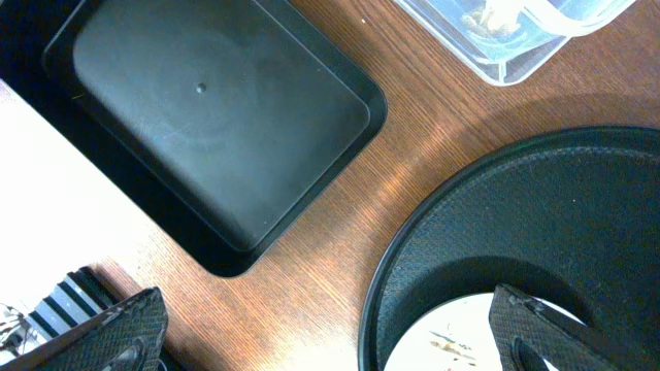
### Straight-line distance, gripper fingertips to the shallow black tray at [239, 108]?
A: 450 mm
B: 222 mm
B

